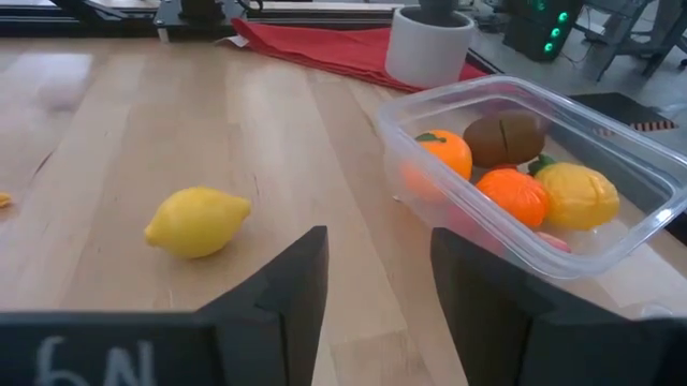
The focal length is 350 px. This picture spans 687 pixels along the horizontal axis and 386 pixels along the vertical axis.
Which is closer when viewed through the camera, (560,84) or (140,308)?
(140,308)

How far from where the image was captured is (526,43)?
3016mm

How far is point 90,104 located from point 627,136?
48.2 cm

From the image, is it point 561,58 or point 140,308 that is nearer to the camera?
point 140,308

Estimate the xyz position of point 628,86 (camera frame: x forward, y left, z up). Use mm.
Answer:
(2640, -2186, 794)

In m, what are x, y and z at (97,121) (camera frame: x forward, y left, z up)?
(0.331, 0.235, 0.066)

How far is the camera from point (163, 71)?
1.381ft

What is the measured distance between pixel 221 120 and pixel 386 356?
271mm

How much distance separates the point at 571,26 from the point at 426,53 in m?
3.206

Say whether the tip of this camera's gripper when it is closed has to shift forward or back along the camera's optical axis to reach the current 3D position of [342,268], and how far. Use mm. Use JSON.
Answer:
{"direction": "forward", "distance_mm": 121}

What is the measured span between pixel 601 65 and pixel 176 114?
3.388 meters

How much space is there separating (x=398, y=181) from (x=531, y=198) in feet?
0.305

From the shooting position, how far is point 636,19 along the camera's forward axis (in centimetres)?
246.2

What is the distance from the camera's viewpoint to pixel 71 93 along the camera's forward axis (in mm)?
365

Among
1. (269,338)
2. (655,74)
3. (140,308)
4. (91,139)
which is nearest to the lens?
(269,338)

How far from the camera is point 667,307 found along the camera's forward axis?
22.8cm

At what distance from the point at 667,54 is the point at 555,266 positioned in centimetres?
379.0

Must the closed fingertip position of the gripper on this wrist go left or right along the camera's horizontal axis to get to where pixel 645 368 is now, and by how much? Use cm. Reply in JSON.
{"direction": "right", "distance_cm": 2.3}

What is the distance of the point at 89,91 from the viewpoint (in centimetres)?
37.2

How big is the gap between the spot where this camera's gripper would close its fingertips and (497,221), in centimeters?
10.2

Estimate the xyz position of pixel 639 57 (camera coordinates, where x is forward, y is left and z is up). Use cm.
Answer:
(296.5, -254.5, 113.9)

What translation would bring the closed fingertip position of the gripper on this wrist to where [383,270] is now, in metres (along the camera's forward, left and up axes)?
(0.123, -0.017, -0.035)

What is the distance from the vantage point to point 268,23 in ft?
1.724

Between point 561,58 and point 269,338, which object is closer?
point 269,338

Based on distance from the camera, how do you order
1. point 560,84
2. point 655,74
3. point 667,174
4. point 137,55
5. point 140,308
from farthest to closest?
point 655,74
point 560,84
point 137,55
point 667,174
point 140,308

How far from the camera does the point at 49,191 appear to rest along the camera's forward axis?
10.19 inches

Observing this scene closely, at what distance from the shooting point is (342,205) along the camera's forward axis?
0.275 m
